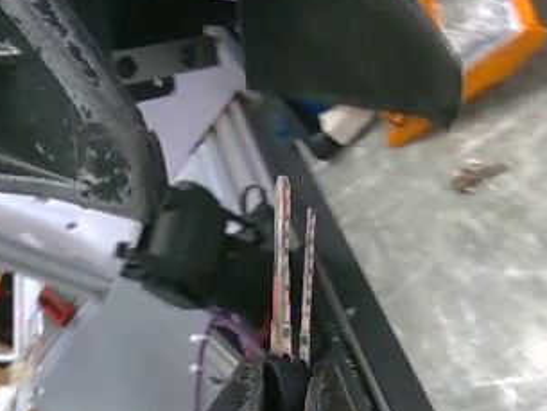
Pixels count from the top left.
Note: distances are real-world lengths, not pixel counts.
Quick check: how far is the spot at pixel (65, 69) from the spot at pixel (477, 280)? roughly 38.5 cm
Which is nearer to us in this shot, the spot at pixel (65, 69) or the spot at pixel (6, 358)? The spot at pixel (65, 69) is closer.
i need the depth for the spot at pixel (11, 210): 81.2 cm or so.
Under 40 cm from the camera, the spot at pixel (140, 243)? no
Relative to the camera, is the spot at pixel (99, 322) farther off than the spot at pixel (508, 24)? yes
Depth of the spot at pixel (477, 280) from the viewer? Roughly 45.7 cm.
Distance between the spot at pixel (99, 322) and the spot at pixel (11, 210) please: roughly 18.1 cm
